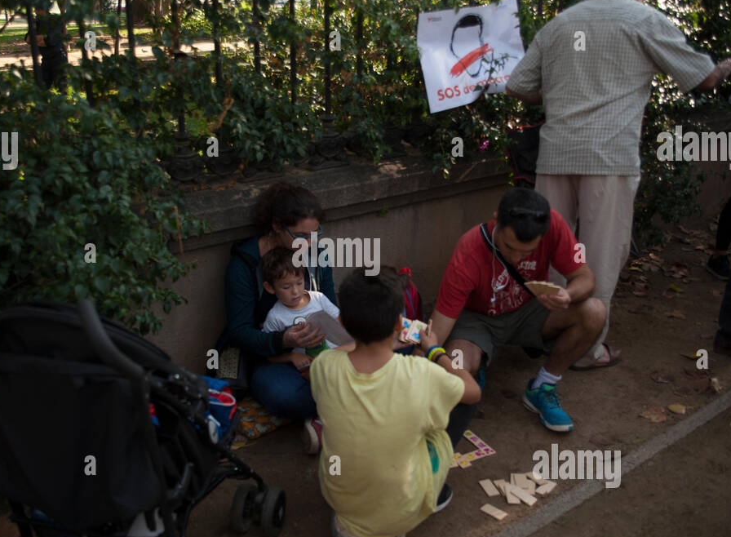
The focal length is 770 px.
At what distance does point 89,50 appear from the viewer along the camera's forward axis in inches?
141

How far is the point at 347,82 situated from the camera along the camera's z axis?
4.90 meters

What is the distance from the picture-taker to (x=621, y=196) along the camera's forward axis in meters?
4.57

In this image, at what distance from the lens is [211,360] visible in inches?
165

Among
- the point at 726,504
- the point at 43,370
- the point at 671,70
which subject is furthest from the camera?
the point at 671,70

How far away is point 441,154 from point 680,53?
1468 mm

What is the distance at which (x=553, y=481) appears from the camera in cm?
385

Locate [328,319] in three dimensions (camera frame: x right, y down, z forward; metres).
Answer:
(-0.19, 0.26, 3.88)

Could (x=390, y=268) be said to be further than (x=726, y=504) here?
Yes

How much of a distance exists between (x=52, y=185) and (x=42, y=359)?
1.06m

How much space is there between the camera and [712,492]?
3.75m

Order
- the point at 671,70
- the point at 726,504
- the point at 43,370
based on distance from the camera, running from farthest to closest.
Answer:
the point at 671,70 > the point at 726,504 > the point at 43,370

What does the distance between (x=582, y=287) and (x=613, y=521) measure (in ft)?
4.05

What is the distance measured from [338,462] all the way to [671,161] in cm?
418

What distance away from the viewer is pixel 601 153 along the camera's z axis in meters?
4.47

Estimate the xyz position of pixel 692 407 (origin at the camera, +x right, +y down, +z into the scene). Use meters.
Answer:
(1.88, 0.80, 4.50)

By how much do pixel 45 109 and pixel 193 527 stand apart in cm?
194

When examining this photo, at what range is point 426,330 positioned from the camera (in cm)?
381

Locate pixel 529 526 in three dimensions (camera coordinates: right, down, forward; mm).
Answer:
(745, 1172, 3504)

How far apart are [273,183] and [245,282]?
1.97 ft

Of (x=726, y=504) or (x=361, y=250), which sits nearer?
(x=726, y=504)

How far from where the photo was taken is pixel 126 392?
7.40ft
